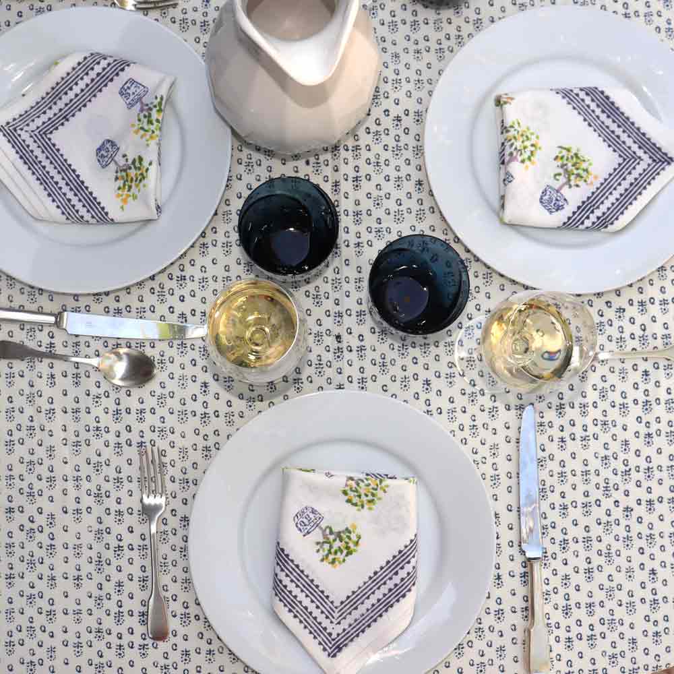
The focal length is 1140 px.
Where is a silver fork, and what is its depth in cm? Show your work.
Position in the image: (154, 514)
Edge pixels: (151, 445), (158, 639)
Size in pixels = √((158 − 151)² + (639 − 445)²) = 194 px
Physical size ≈ 17.4 cm
Depth = focal length × physical size ÷ size in pixels = 1140 × 17.4 ÷ 194 = 102.2 cm
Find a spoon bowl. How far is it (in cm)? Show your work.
Position in the image: (127, 366)
Edge pixels: (98, 362), (156, 371)
Size in pixels = √((156 − 98)² + (371 − 362)²) = 59 px
Physical size ≈ 5.2 cm
Depth = focal length × physical size ÷ size in pixels = 1140 × 5.2 ÷ 59 = 100.5 cm
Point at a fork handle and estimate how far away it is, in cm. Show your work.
Position in the image: (157, 598)
Edge pixels: (150, 524), (158, 639)
Size in pixels = √((158 − 150)² + (639 − 524)²) = 115 px
Physical size ≈ 10.4 cm
Depth = focal length × physical size ÷ size in pixels = 1140 × 10.4 ÷ 115 = 103.1 cm
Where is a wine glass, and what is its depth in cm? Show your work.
Position in the image: (527, 343)
Edge pixels: (455, 363), (594, 324)
Size in pixels = √((594 − 455)² + (363 − 324)²) = 144 px
Physical size ≈ 12.8 cm
Depth = focal length × physical size ÷ size in pixels = 1140 × 12.8 ÷ 144 = 101.3 cm
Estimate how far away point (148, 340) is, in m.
1.021
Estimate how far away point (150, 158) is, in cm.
99.8
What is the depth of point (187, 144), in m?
1.012
